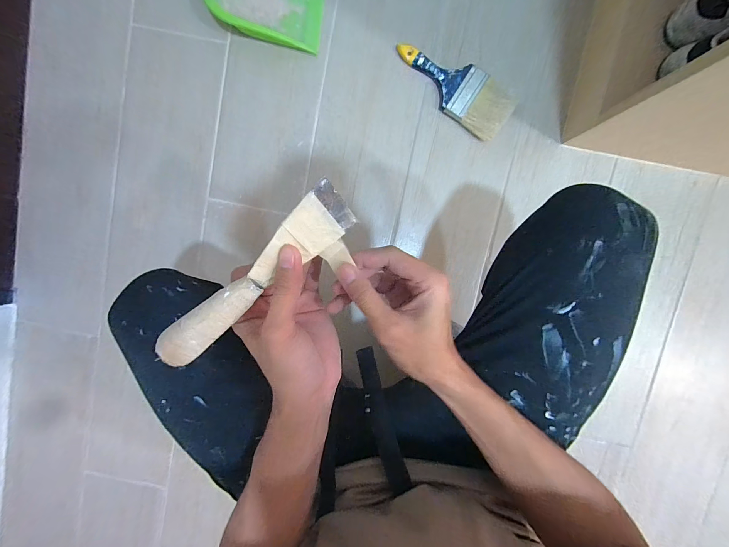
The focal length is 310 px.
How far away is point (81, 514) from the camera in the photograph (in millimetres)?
745

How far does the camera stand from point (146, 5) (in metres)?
0.627

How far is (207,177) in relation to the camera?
0.663 metres

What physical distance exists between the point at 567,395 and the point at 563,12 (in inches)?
27.84

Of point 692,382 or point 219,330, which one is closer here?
point 219,330

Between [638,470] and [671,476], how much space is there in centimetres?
7.6

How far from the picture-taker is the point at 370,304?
236mm

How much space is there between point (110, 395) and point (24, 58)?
0.768m

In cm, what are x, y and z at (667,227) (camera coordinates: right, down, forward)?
(61.6, -9.4, 62.6)

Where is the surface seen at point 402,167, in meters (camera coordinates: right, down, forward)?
(0.079, -0.221, 0.643)

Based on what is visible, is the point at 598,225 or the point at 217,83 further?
the point at 217,83

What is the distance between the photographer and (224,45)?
2.058 feet

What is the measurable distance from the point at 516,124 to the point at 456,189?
172mm

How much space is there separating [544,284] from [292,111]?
57.7 centimetres

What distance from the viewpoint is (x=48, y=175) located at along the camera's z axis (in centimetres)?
68.4

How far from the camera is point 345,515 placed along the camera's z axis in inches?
12.09

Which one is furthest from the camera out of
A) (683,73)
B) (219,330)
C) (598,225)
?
(683,73)

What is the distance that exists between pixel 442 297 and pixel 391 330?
0.049 metres

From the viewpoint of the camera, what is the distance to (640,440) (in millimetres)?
689

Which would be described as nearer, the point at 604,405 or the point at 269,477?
the point at 269,477

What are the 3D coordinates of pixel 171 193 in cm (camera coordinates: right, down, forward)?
(-41.9, -17.5, 66.8)

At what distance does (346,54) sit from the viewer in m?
0.619

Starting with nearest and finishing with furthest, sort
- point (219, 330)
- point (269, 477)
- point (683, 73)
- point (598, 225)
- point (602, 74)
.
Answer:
point (219, 330) → point (269, 477) → point (598, 225) → point (683, 73) → point (602, 74)
